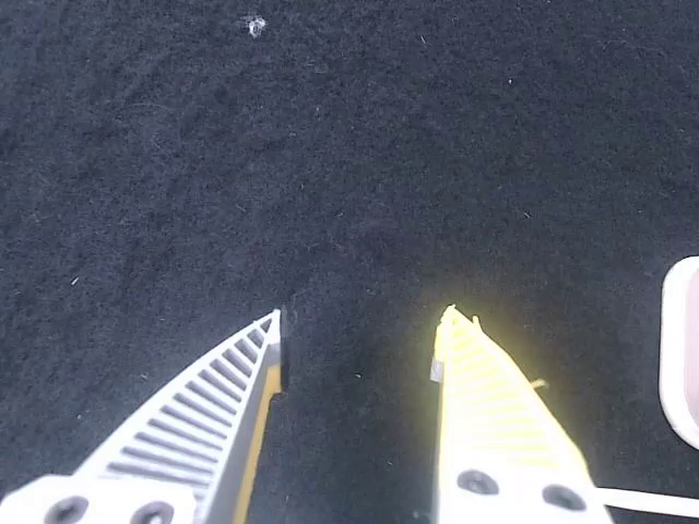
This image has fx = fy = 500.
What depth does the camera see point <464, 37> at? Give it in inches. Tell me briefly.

In camera coordinates, point <464, 37> has a depth of 8.7 inches.

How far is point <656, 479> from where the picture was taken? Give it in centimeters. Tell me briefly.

Along the camera's viewing axis, point <656, 479> is 16.9 centimeters out.

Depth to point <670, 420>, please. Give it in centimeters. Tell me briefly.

The camera is separated from point <670, 420> by 17.6 centimeters.

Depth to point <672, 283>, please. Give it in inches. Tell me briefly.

The camera is separated from point <672, 283> by 7.6 inches.

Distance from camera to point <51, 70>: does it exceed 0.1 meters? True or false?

true

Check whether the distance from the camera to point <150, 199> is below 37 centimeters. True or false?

true

